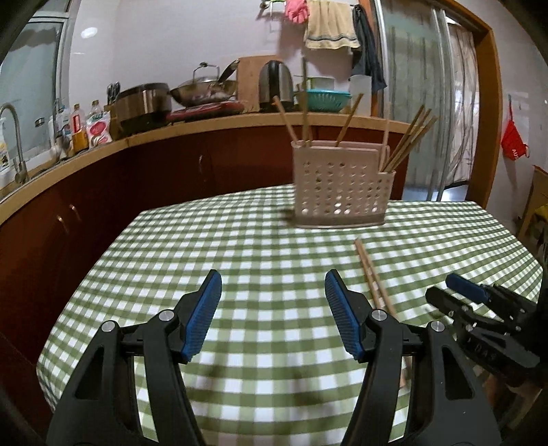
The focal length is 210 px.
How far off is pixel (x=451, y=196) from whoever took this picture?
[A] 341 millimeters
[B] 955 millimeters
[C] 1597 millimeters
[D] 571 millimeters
C
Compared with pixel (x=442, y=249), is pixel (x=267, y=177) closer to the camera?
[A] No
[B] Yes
A
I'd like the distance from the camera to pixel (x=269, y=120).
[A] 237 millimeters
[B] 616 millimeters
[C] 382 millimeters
B
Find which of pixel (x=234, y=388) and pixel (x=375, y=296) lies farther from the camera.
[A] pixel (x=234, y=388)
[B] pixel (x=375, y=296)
B
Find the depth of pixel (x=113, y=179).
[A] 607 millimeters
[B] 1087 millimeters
A
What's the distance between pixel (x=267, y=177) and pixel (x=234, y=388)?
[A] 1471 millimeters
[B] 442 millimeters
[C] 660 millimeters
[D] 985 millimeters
C
